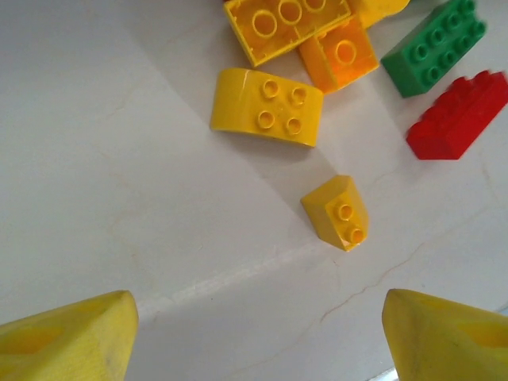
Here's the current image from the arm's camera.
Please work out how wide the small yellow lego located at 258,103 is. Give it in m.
0.03

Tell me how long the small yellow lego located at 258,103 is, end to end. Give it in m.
0.06

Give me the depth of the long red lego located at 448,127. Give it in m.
0.19

